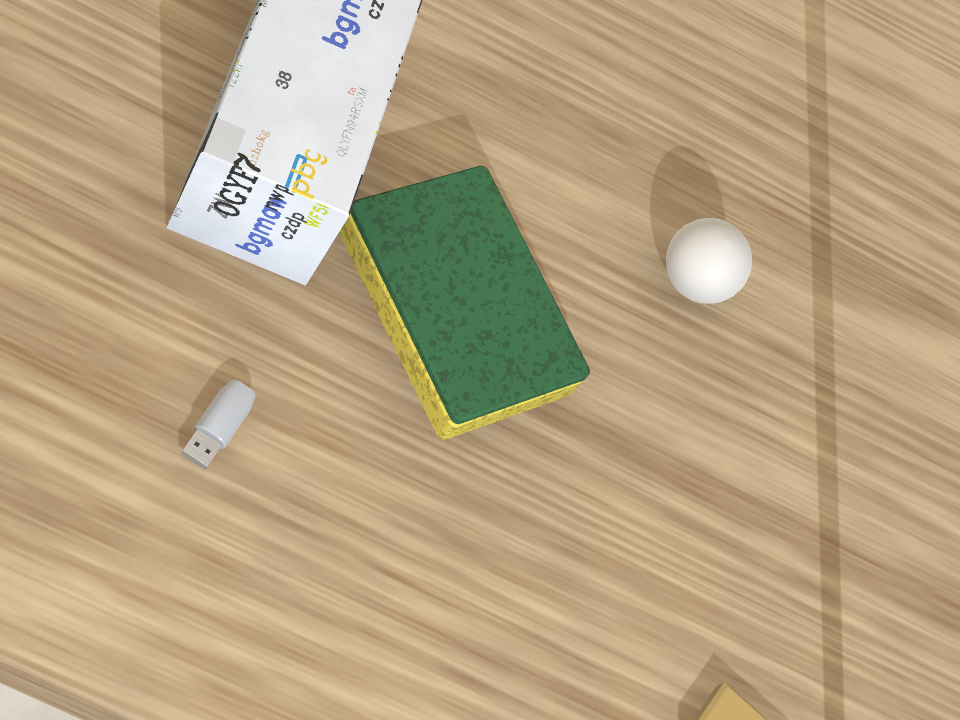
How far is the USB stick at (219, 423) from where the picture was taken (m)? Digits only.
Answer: 0.781
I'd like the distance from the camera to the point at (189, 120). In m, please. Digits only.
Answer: 0.847
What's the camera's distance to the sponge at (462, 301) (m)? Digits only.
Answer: 0.829
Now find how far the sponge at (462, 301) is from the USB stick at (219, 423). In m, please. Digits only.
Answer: 0.121
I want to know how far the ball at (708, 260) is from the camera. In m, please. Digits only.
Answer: 0.872
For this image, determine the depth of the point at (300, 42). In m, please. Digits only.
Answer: 0.804
